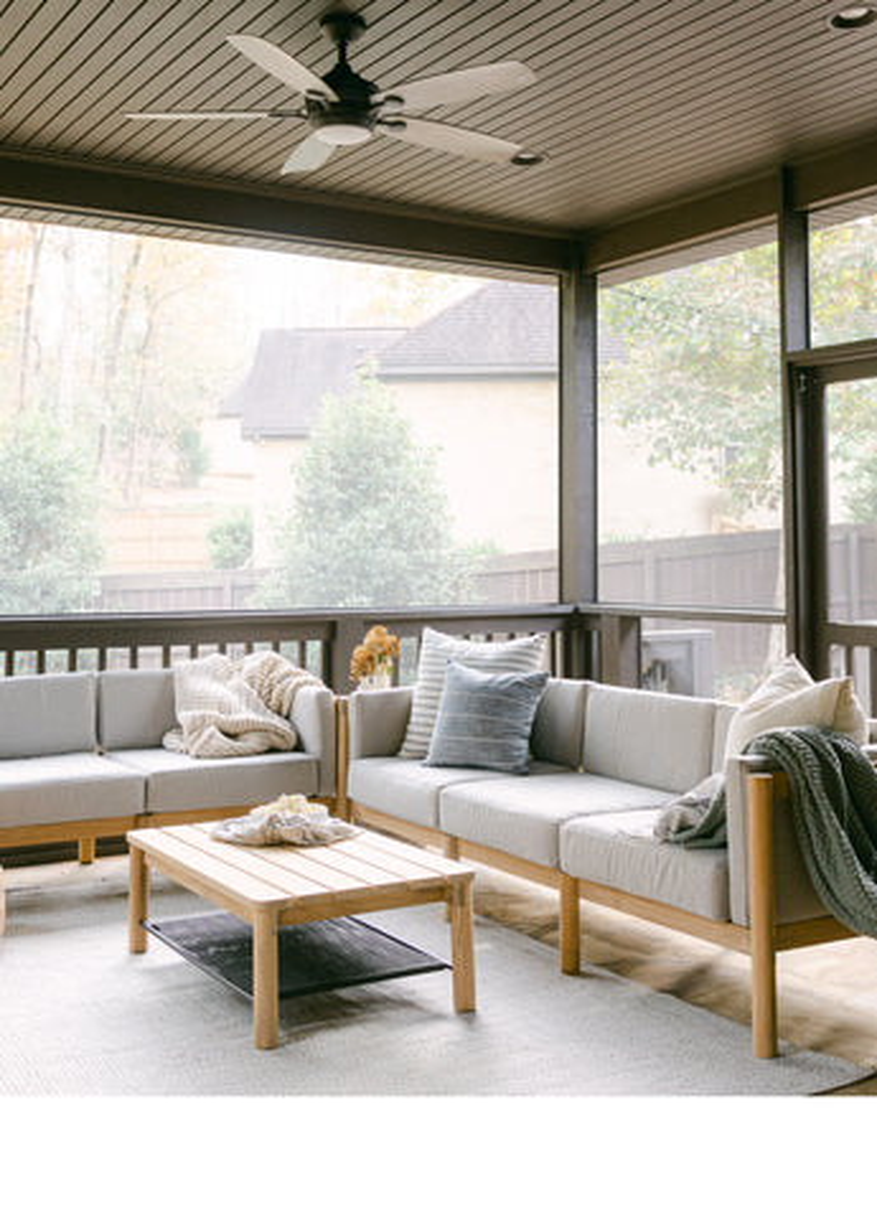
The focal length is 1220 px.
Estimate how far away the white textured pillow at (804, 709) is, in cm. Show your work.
Endpoints: (727, 735), (866, 719)
Actual size: about 36.1 cm
Apparent size = sqrt((866 - 727)^2 + (735 - 719)^2) = 140 px
Distance from the camera = focal length * actual size / apparent size = 1220 * 36.1 / 140 = 314.6 cm
